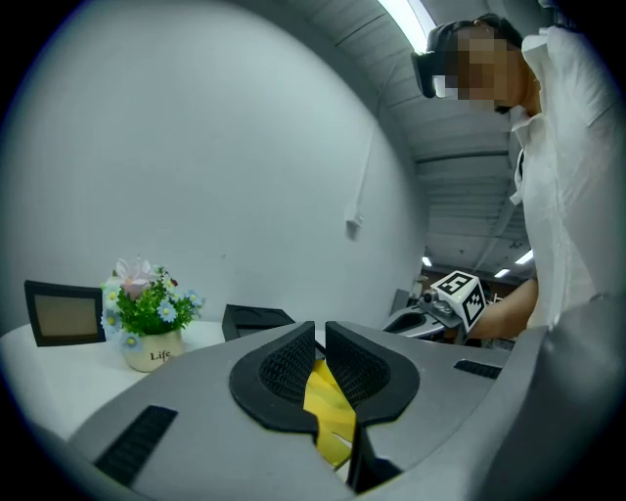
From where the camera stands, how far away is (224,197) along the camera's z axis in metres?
0.395

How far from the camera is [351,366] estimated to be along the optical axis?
7.5 cm

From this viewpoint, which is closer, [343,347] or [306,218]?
[343,347]

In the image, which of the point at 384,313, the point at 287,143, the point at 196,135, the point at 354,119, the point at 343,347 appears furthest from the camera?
the point at 384,313

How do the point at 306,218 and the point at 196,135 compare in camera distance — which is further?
the point at 306,218

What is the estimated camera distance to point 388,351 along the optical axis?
0.062 m

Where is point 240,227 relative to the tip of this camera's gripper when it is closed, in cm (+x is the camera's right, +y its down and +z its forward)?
(-24.8, -12.8, 32.9)

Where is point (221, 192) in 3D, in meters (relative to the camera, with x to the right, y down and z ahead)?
(-0.284, -0.177, 0.387)

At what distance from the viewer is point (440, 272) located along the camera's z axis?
334.6 centimetres

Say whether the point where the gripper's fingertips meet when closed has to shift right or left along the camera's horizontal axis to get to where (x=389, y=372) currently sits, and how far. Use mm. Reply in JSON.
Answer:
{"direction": "right", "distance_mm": 24}

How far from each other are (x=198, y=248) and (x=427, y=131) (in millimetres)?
2058

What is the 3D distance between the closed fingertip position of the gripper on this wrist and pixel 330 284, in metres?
0.635

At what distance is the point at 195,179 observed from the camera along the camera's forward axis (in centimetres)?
33.2

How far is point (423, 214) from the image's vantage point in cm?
178.0

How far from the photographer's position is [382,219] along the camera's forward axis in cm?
100.7

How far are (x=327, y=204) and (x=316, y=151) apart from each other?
248mm

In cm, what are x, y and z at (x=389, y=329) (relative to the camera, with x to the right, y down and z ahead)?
(12.6, 13.3, 21.8)

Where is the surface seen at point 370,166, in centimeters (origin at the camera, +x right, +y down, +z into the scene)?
(35.3, -54.2, 84.6)

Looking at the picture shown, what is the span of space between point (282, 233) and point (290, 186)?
18.4 cm

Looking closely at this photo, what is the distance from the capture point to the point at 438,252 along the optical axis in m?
3.129

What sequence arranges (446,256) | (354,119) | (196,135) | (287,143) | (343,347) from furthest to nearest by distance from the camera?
(446,256), (354,119), (287,143), (196,135), (343,347)

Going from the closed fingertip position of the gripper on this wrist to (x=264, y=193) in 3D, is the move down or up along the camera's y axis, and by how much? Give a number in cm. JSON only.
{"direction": "up", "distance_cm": 25.1}

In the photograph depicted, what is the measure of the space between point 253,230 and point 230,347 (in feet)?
1.476

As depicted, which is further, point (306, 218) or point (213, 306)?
point (306, 218)

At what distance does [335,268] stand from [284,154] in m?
0.562

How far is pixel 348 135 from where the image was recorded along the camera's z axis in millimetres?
696

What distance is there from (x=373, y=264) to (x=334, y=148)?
0.761 meters
